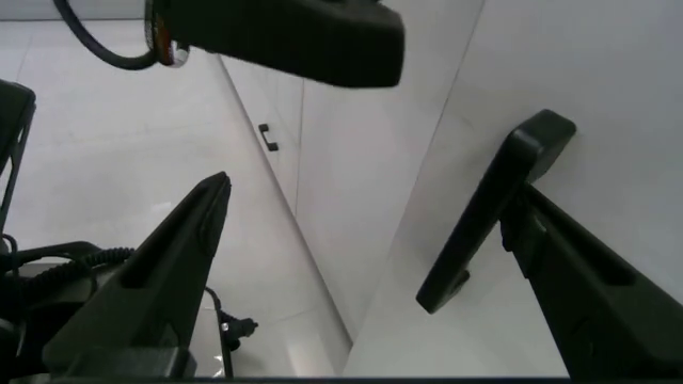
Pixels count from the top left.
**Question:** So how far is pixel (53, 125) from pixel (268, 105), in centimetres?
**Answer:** 88.3 centimetres

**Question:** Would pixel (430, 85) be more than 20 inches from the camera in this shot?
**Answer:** no

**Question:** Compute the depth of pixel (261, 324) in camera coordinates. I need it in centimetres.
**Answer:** 74.6 centimetres

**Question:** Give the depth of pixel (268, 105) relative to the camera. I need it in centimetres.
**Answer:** 85.3 centimetres

